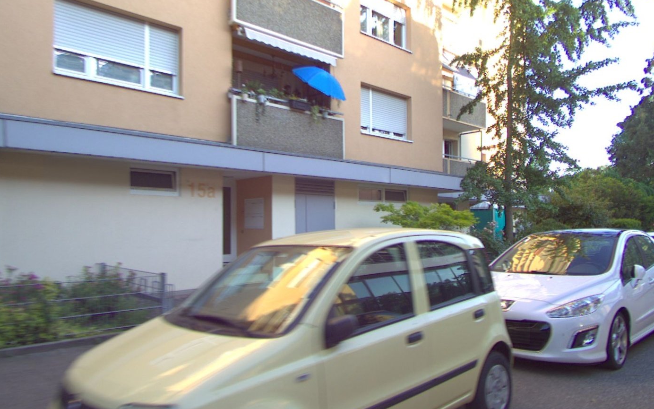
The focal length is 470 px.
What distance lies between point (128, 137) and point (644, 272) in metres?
7.75

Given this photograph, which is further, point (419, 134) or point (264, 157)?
point (419, 134)

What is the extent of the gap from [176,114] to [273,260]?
724cm

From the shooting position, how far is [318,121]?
1140 centimetres

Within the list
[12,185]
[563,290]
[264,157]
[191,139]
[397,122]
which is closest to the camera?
[563,290]

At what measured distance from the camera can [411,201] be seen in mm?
13136

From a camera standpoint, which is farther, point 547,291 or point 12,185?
point 12,185

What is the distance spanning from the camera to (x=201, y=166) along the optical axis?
974 centimetres

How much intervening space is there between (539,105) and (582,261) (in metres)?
12.3

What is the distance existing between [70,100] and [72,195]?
5.27 ft

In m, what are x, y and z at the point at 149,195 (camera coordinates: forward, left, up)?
(9.06, 3.53, 0.18)

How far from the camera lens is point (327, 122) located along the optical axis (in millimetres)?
12012

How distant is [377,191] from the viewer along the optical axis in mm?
14182

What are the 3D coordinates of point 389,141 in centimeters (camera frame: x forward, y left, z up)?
(1435, -185, 182)

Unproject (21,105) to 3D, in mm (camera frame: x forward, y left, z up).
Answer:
(7423, 5067, 1587)

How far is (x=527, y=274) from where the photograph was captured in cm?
589

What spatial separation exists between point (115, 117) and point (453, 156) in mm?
14618

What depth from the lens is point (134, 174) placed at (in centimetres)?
900

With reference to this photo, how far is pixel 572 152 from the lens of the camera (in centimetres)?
1690

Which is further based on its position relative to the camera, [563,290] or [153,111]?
[153,111]

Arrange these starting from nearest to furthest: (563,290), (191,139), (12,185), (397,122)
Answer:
(563,290), (12,185), (191,139), (397,122)

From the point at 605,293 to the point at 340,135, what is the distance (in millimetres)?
7978

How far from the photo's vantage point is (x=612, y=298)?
17.0 ft
